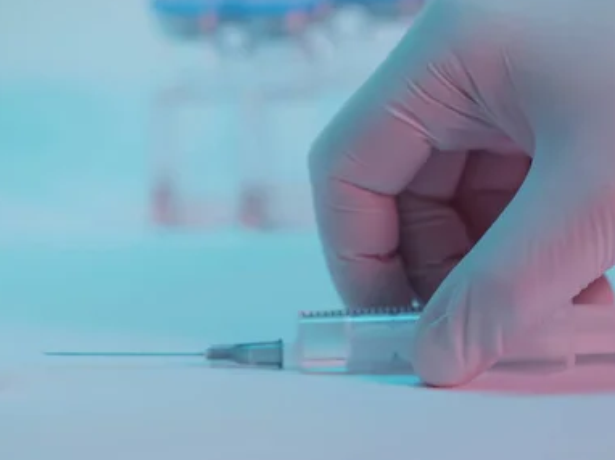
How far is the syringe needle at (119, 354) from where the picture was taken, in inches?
15.7
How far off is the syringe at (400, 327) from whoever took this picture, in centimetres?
38.8
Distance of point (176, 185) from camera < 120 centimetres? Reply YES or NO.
YES
